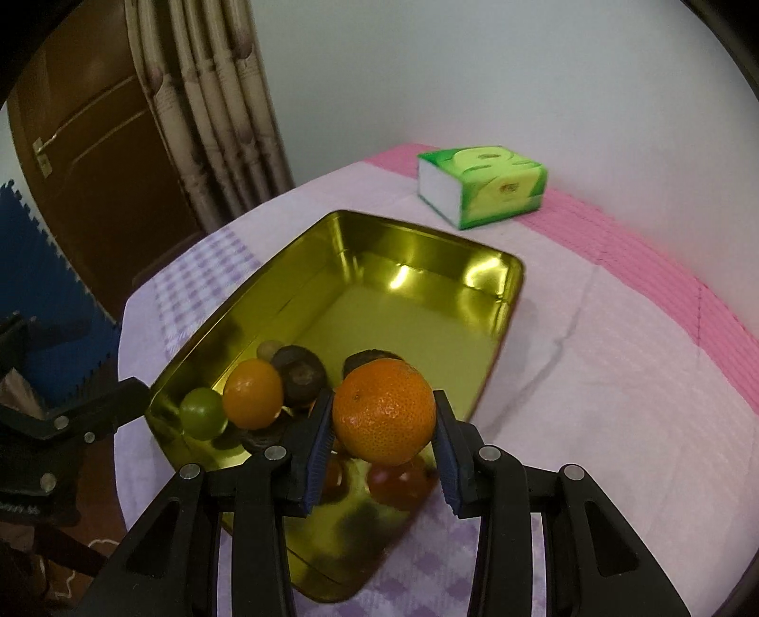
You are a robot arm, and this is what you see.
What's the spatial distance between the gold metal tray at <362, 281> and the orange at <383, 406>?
That's roughly 0.172 m.

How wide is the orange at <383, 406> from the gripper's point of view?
It measures about 0.036 m.

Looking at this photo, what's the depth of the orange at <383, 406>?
About 0.092 m from the camera.

